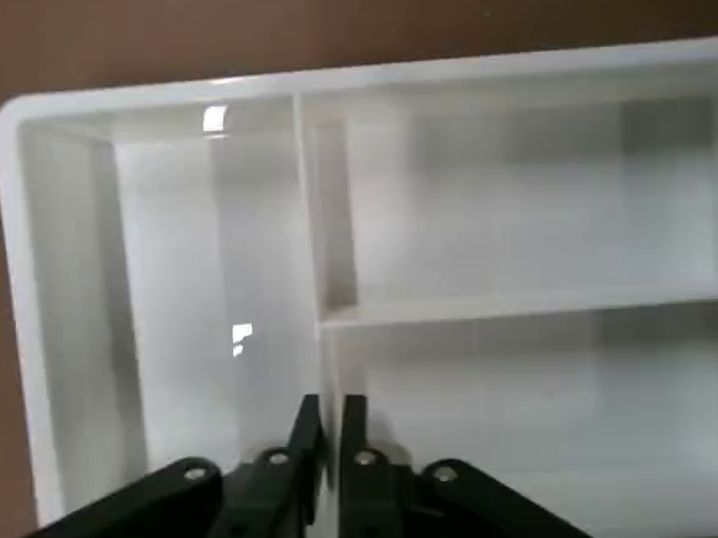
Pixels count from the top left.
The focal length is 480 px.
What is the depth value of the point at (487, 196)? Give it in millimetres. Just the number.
168
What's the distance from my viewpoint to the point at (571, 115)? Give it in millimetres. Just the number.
165
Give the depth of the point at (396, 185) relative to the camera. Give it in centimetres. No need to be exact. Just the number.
17
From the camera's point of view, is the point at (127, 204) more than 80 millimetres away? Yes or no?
yes
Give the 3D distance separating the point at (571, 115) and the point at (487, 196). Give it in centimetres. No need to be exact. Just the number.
4
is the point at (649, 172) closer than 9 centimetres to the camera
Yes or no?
no
